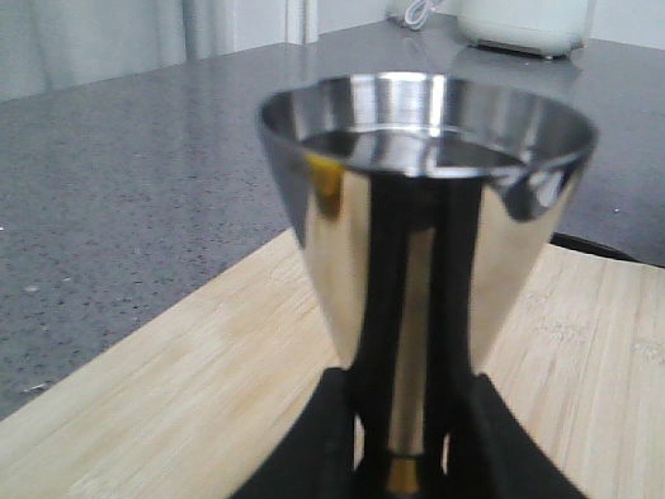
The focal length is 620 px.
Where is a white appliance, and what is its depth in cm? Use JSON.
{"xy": [531, 5], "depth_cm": 92.7}
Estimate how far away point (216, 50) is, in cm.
75.2
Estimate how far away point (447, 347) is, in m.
0.085
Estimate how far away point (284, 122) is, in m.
0.095
